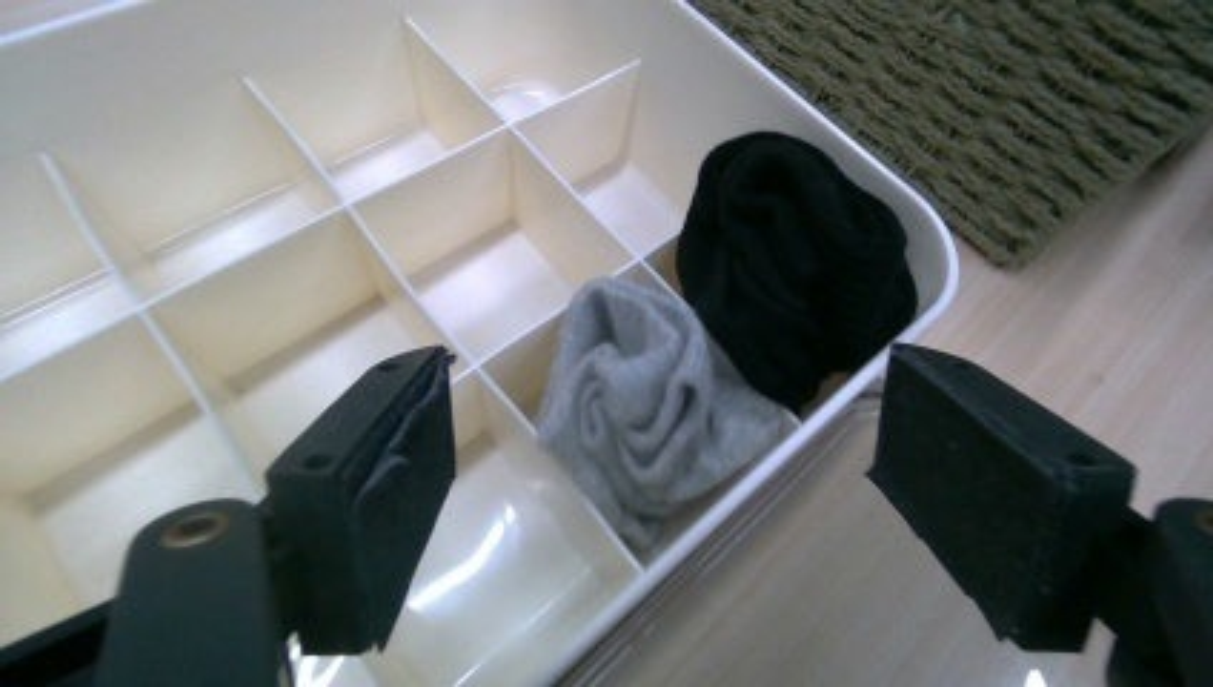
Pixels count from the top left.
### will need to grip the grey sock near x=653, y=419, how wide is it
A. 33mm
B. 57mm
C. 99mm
B

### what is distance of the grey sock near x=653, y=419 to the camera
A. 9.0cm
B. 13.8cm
B

